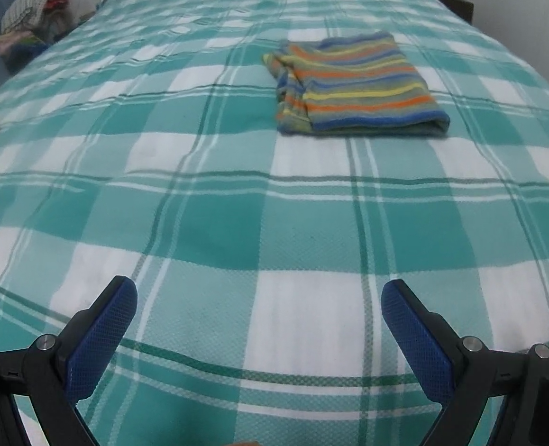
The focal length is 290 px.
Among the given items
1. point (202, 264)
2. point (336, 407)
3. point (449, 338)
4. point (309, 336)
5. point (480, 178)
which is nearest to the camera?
point (449, 338)

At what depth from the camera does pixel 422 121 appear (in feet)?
0.903

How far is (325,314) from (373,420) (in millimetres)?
79

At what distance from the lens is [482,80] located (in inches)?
13.70

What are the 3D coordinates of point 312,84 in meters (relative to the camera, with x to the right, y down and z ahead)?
(0.048, -0.167, 0.324)

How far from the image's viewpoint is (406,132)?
11.07 inches

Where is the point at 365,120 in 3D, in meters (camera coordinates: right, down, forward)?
(0.097, -0.105, 0.282)

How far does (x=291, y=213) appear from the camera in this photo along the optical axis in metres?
0.233

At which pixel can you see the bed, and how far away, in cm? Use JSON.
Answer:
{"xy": [214, 214], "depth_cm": 23.6}

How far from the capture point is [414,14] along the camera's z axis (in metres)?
0.600

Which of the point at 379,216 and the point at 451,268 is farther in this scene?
the point at 379,216

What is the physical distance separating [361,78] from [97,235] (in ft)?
1.183

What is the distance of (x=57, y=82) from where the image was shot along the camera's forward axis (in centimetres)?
49.4

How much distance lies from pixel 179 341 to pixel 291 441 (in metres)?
0.095

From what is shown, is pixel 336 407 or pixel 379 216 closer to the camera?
pixel 336 407

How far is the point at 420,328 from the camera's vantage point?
7.8cm

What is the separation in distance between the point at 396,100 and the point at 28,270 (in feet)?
1.417

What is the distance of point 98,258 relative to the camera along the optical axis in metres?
0.214
